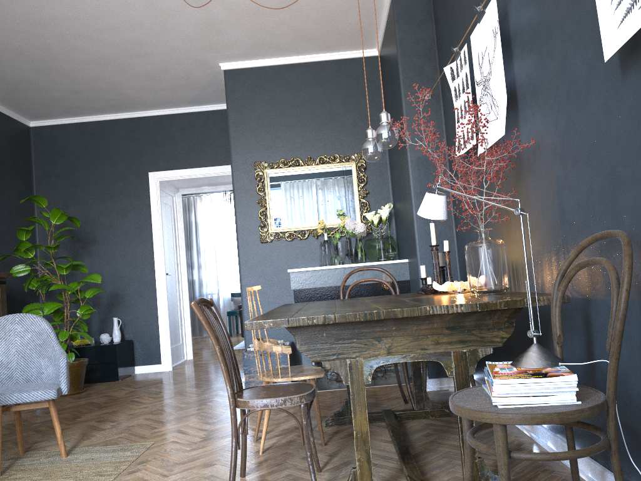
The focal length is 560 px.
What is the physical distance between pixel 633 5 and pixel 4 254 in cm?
598

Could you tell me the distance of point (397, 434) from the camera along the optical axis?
2743mm

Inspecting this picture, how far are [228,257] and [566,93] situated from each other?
30.4 feet

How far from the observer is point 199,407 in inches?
161

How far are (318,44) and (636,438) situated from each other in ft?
13.8

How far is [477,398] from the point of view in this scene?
168 centimetres

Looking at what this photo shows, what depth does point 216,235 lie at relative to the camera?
11.0 m

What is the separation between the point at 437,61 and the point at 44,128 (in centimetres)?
472

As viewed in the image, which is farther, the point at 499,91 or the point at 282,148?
the point at 282,148

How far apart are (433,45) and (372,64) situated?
1.20m

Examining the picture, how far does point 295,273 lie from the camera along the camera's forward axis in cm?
458

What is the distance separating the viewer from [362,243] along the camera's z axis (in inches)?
193

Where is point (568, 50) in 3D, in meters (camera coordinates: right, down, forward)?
(0.91, -0.73, 2.03)

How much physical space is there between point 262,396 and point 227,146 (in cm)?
463

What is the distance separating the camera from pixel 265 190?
5.21 metres

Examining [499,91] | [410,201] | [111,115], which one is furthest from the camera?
[111,115]

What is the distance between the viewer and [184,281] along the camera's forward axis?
7.27 meters

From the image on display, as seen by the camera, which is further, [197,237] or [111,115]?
[197,237]

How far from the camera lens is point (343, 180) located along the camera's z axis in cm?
521

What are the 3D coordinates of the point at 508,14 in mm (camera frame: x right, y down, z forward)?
(886, -1107, 2613)

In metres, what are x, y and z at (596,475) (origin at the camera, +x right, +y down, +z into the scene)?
(1.02, 0.83, 2.05)

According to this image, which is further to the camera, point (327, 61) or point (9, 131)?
point (9, 131)

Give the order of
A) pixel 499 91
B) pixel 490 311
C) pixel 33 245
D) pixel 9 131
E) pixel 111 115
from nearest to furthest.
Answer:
pixel 490 311, pixel 499 91, pixel 33 245, pixel 9 131, pixel 111 115
